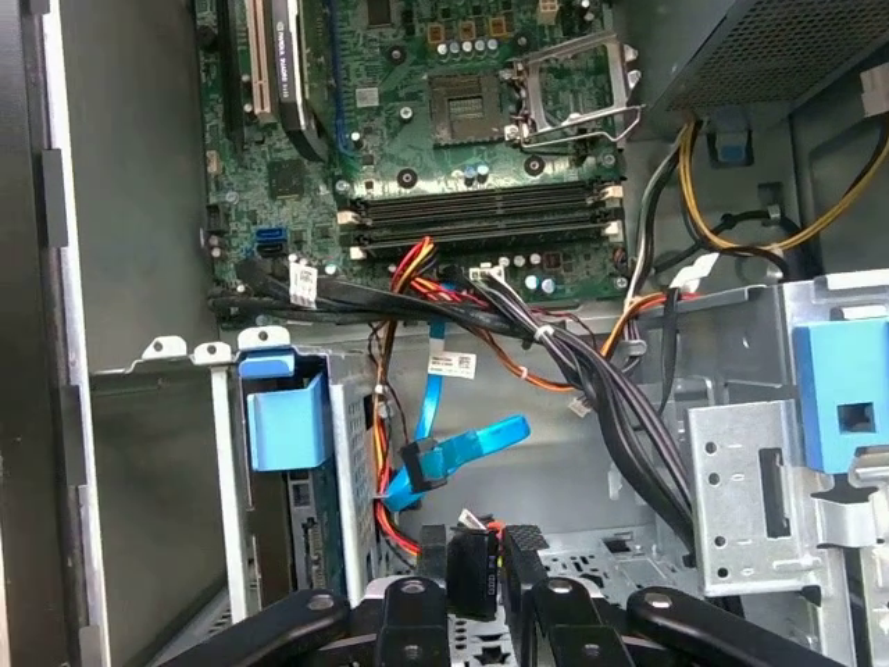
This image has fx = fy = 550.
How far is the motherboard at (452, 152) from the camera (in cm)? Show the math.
Actual span ≈ 24.1 cm
Opposite edges: (207, 152), (618, 152)
Apparent span = 618 − 207 = 411 px
Depth = focal length × actual span ÷ apparent span = 550 × 24.1 ÷ 411 = 32.3 cm
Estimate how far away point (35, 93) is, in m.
0.173
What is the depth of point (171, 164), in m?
0.288
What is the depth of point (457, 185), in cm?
32.3
